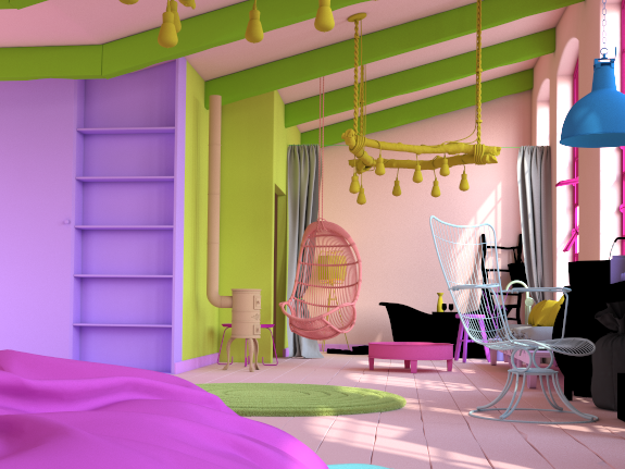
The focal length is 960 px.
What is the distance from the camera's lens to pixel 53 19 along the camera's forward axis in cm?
770

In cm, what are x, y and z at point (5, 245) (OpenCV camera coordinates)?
(-297, 10, 920)

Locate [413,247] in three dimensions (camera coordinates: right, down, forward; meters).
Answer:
(1.48, 0.20, 14.30)

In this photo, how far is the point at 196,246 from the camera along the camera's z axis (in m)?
9.97

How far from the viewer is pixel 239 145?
446 inches

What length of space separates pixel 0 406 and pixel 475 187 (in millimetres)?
12561

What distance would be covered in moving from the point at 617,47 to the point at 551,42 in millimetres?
2759

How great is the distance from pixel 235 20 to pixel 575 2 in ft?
12.8

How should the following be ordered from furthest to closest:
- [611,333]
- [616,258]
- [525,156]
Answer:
1. [525,156]
2. [611,333]
3. [616,258]

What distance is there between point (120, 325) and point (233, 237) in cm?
251

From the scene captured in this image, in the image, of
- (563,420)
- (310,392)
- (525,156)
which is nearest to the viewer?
(563,420)

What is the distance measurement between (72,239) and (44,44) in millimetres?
1872

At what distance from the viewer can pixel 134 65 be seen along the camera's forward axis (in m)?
8.41

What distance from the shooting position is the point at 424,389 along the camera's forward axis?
7829 mm

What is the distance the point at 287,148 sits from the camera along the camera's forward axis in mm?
12743

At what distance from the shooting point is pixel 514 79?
1418cm

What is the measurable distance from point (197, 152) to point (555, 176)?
4.60 m

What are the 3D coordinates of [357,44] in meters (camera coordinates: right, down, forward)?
(0.43, -1.86, 9.59)

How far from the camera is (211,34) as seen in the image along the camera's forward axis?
8.37 metres

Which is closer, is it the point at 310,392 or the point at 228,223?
the point at 310,392

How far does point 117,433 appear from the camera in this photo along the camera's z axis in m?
1.98

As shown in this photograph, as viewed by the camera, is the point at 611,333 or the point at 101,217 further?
the point at 101,217

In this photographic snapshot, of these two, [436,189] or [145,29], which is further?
[436,189]
